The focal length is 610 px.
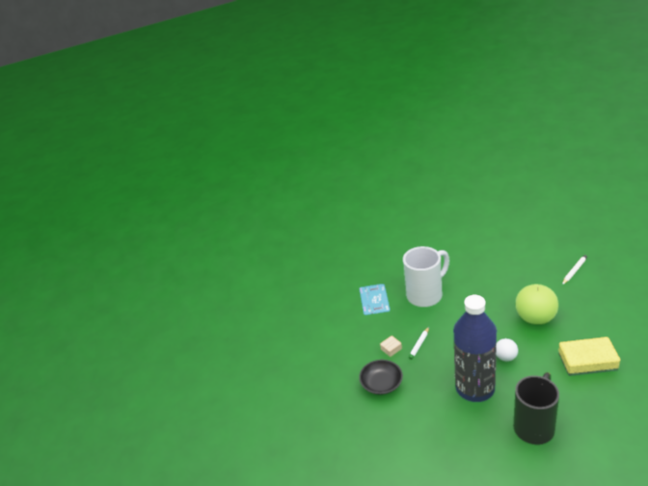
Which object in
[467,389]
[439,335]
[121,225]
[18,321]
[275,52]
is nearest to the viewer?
[467,389]

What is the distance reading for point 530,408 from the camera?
950mm

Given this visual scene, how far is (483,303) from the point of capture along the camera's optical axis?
977mm

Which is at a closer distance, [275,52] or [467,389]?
[467,389]

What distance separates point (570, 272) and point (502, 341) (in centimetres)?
27.4

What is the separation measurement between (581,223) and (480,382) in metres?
0.57

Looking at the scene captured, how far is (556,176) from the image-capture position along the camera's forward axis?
1586 mm

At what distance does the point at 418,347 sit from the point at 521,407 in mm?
264

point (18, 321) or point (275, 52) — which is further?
point (275, 52)

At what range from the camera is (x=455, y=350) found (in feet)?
3.41

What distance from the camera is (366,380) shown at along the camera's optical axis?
1146 mm

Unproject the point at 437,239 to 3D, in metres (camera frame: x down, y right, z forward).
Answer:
(-0.008, 0.268, 1.456)

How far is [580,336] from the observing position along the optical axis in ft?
3.82

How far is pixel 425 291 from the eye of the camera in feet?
4.13

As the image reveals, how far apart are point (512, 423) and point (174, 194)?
1.18 m

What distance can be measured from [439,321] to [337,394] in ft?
0.87

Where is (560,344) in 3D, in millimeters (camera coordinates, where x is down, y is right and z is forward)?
(184, 427, 1119)

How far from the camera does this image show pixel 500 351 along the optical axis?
112.3 centimetres

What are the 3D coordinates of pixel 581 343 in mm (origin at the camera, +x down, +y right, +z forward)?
(181, 462, 1112)

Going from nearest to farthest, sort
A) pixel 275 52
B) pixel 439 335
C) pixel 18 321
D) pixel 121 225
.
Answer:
pixel 439 335, pixel 18 321, pixel 121 225, pixel 275 52

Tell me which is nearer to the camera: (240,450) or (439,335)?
(240,450)

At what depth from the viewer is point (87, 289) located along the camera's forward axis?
1506 mm

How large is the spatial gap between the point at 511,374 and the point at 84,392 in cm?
83.6
